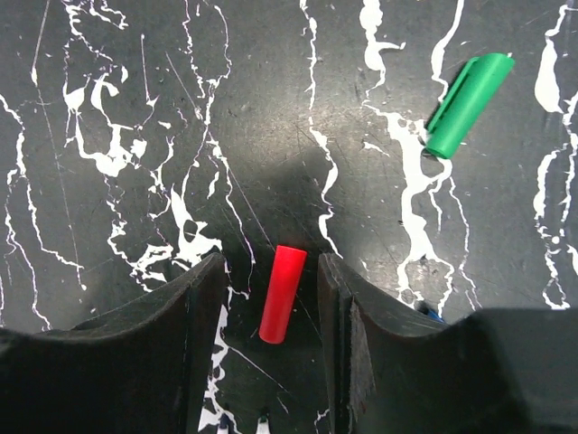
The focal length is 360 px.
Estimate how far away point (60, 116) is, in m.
0.151
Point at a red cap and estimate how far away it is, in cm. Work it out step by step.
Pixel: (290, 259)
Endpoints: (269, 342), (292, 248)
Size in pixels = √((292 − 269)² + (342 − 248)²) = 97 px
Physical size ≈ 4.1 cm
Distance from the camera = focal length × physical size / size in pixels = 360 × 4.1 / 97 = 15.2 cm
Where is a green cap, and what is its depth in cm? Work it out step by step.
Pixel: (484, 72)
Endpoints: (449, 90), (481, 112)
Size in pixels = √((481 − 449)² + (112 − 90)²) = 39 px
Physical size ≈ 1.5 cm
Distance from the camera = focal length × physical size / size in pixels = 360 × 1.5 / 39 = 13.8 cm
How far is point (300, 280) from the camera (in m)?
0.156
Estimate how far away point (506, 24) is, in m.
0.137
